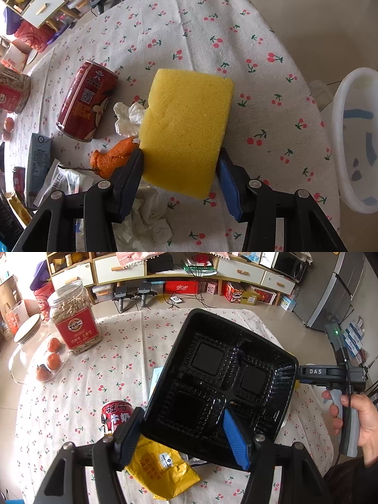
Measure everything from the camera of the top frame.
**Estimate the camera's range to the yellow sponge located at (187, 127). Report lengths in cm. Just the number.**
11.5

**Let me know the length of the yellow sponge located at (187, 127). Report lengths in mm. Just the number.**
90

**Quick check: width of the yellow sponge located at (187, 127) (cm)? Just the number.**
6.0

